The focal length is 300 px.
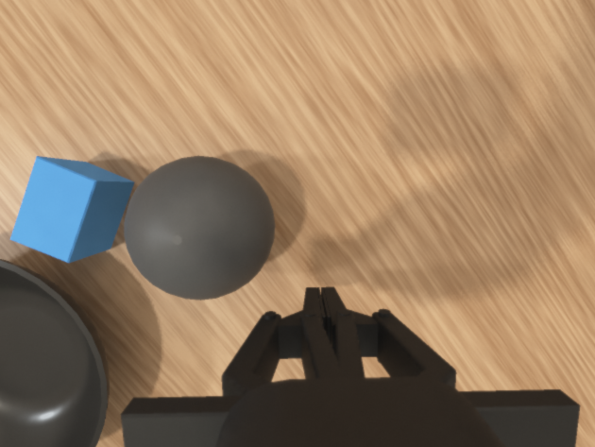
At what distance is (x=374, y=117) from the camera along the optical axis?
0.170m

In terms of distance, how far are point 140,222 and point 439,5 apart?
187 millimetres

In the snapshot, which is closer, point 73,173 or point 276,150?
point 73,173

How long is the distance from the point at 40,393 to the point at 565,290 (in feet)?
1.072

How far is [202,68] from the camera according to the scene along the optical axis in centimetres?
16.7

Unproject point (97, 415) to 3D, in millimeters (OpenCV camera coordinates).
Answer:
(-109, 104, 164)

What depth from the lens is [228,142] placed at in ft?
0.563

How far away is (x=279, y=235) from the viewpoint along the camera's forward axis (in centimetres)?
17.8

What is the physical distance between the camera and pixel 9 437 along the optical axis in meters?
0.180

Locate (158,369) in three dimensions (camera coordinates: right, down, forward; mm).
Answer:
(-87, 91, 188)

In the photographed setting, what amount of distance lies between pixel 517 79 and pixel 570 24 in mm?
40

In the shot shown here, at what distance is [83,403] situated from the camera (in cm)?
18.0

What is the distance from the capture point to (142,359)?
18.7 cm

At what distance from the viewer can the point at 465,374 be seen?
18.9cm

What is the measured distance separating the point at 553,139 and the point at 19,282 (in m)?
0.314

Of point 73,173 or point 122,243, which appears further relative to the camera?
point 122,243

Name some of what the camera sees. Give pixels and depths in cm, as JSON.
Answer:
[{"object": "block", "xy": [71, 209], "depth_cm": 14.2}, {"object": "ball", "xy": [199, 228], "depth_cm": 11.1}, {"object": "bowl", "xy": [46, 366], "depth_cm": 18.4}]
